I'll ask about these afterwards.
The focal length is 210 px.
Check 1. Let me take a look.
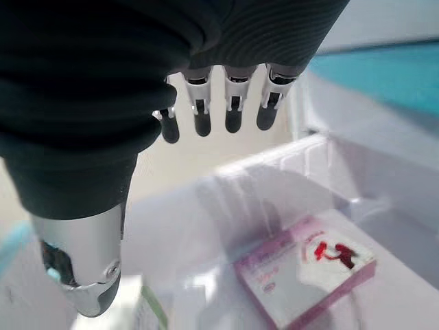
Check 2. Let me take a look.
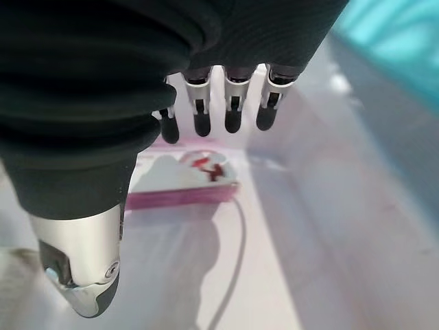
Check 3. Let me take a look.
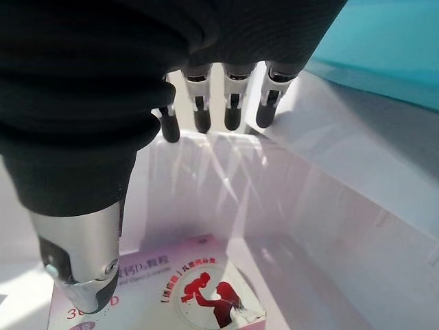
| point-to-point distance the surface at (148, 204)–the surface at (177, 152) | 56mm |
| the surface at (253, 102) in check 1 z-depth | 509mm |
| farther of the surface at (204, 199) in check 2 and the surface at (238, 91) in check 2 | the surface at (204, 199) in check 2 |
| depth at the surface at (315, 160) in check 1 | 269mm |
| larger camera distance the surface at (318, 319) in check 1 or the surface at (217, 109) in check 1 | the surface at (217, 109) in check 1 |
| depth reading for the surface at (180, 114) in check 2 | 257mm |
